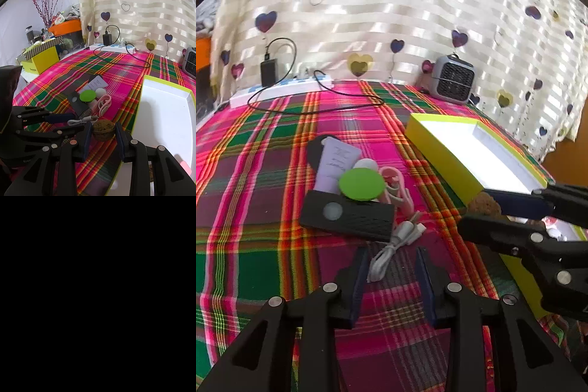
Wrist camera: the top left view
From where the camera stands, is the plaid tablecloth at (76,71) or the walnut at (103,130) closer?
the walnut

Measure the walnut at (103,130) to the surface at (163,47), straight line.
50.4 cm

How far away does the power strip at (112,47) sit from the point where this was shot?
42.6 cm

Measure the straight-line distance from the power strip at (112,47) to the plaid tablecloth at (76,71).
24.4 cm

